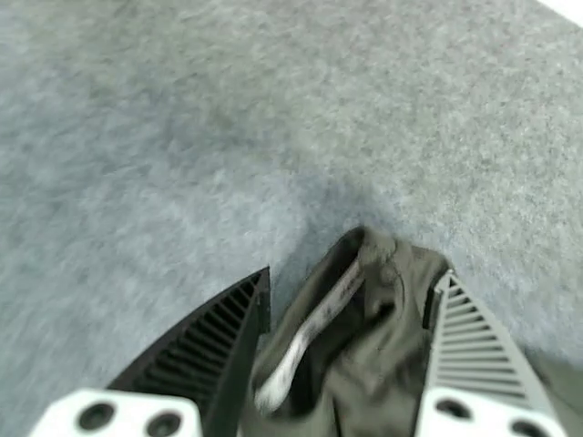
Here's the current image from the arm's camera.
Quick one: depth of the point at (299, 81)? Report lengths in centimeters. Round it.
21

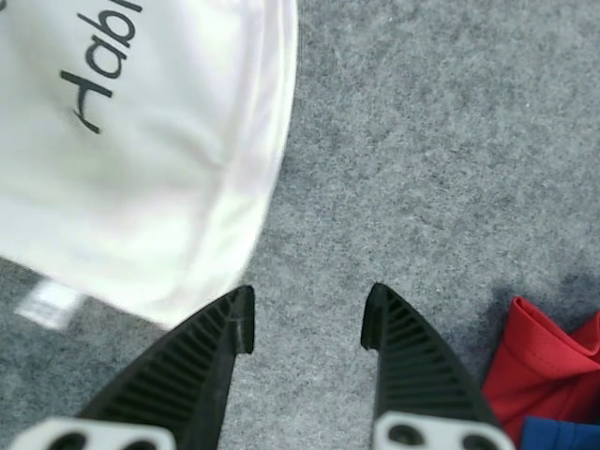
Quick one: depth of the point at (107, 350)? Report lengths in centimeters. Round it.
17

